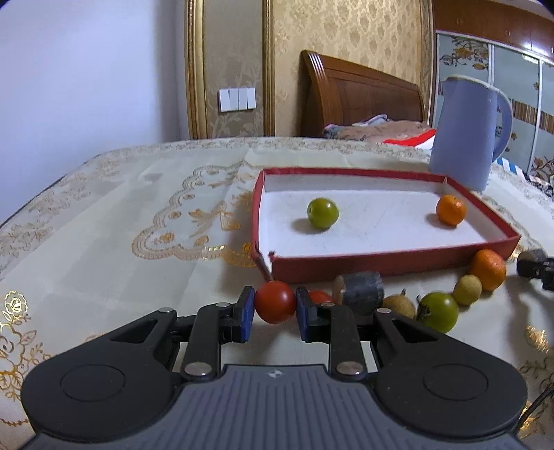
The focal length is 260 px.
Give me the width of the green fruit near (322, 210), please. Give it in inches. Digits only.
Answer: 1.3
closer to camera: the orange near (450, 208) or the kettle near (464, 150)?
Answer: orange
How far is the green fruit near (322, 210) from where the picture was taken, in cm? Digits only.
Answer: 26.9
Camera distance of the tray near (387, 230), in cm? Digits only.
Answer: 28.2
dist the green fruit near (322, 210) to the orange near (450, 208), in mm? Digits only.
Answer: 176
